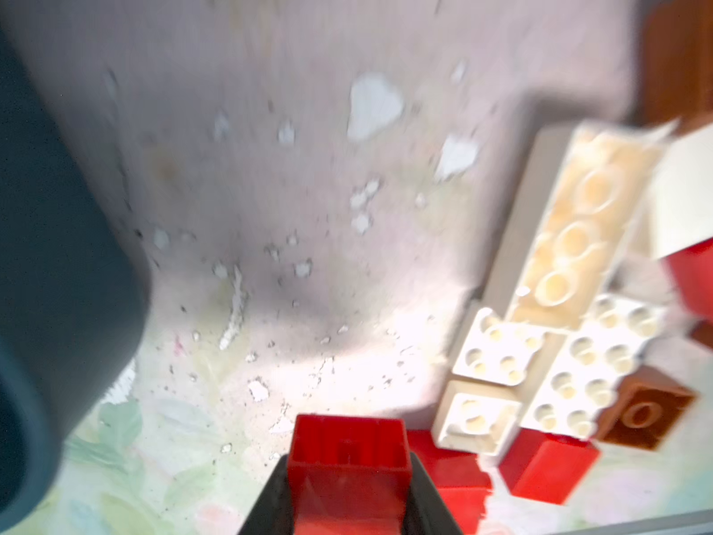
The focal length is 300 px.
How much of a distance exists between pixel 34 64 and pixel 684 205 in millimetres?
225

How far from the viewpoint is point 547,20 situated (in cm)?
10.6

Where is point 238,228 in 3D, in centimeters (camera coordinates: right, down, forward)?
(-4.8, -1.4, 12.0)

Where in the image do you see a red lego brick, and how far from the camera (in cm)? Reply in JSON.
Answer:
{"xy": [349, 445], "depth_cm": 8.6}

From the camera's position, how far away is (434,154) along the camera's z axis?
11.6 centimetres

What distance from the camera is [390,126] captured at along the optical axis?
0.11 metres

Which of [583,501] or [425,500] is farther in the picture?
[583,501]

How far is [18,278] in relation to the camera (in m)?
0.07

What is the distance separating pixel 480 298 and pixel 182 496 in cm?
19.4

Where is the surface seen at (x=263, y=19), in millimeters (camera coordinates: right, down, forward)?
(-30, -74, 101)

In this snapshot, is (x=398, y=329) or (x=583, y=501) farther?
(x=583, y=501)

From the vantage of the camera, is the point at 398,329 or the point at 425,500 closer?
the point at 425,500

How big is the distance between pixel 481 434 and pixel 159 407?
6.29 inches

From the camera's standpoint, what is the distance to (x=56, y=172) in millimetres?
97

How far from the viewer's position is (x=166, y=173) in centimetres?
11.3

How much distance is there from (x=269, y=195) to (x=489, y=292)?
3.79 inches

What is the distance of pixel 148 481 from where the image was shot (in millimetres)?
157

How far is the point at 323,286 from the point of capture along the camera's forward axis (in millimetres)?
129
